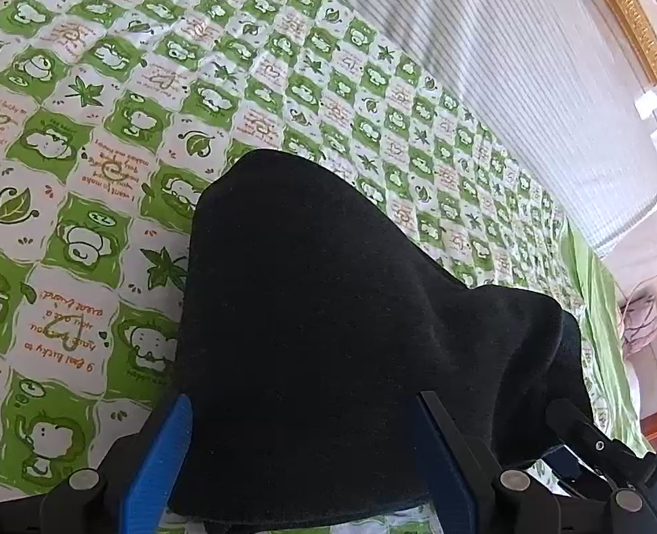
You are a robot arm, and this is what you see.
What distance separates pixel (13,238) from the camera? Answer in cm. approximately 14.8 centimetres
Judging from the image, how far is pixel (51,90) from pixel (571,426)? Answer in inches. approximately 14.6 inches
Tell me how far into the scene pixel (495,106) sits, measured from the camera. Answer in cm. approximately 60.2 centimetres
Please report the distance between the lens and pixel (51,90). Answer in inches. approximately 7.7 inches
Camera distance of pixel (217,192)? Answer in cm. approximately 17.7 centimetres
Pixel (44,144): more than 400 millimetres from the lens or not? nope
